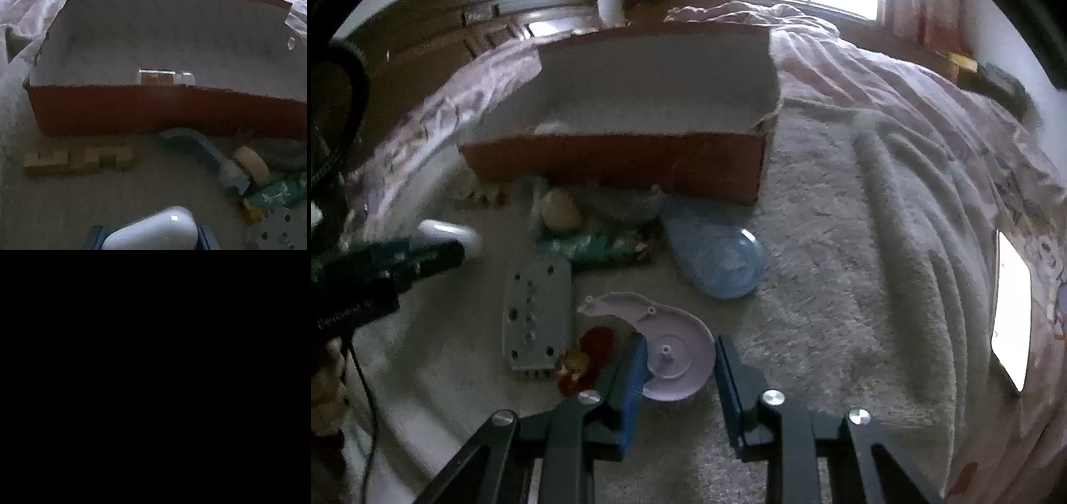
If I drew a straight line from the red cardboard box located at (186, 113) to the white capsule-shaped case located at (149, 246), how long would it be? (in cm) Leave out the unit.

10.7

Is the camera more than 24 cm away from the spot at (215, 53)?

Yes.

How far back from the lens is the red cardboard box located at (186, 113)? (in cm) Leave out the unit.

18.1

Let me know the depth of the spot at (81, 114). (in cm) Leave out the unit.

17.5

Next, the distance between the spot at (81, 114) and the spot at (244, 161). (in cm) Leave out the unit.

11.7

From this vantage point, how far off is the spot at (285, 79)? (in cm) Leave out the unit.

29.1

